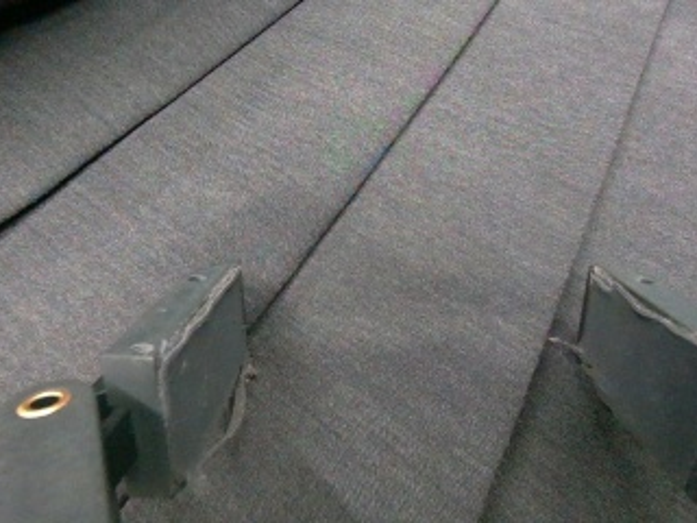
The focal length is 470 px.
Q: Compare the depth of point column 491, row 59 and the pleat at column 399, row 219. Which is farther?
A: point column 491, row 59
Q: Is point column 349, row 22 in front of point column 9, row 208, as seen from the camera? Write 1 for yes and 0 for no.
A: 0
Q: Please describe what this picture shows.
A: The picture shows two dark gripper jaws positioned over a grey fabric with long, pleat-like folds.
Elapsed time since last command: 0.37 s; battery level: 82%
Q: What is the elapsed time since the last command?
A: The elapsed time since the last command is 0.37 s.
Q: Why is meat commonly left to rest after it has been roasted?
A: Resting allows the juices to redistribute, so that less liquid is lost when the meat is carved.
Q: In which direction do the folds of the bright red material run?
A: The material is grey, not red.
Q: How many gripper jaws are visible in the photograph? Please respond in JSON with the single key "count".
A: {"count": 2}
